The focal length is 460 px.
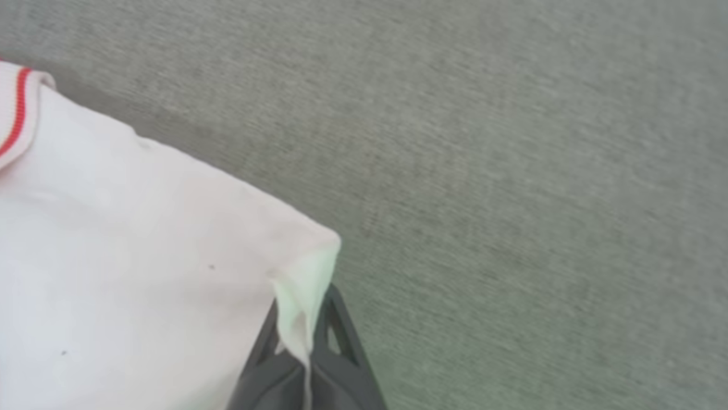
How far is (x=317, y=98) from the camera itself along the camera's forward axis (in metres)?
0.139

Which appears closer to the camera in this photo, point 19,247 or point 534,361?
point 19,247

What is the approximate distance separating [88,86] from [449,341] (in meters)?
0.129

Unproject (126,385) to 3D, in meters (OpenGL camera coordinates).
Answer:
(-0.056, -0.043, -0.101)

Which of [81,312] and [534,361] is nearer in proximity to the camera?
[81,312]

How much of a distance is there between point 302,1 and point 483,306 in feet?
0.355

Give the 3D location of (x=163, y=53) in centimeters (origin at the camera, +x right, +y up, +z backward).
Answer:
(-6.1, 4.7, -13.5)

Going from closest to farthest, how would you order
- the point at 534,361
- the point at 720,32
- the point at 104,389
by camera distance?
the point at 104,389 < the point at 534,361 < the point at 720,32

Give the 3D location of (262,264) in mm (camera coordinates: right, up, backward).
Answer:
(-24, -14, -109)

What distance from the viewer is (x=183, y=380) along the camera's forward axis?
10.2cm

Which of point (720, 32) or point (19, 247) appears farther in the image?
point (720, 32)

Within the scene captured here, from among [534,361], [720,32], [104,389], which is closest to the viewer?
[104,389]

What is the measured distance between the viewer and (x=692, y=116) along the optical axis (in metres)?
0.160

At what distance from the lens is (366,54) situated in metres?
0.145

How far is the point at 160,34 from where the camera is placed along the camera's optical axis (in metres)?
0.136

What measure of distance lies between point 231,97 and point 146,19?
1.52 inches

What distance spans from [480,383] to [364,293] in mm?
40

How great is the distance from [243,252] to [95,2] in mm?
98

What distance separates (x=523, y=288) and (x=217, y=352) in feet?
0.282

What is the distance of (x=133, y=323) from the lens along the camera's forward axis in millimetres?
104

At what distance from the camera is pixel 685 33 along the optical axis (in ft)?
0.556

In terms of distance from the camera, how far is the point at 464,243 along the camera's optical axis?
0.136m

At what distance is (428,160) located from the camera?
0.459 ft
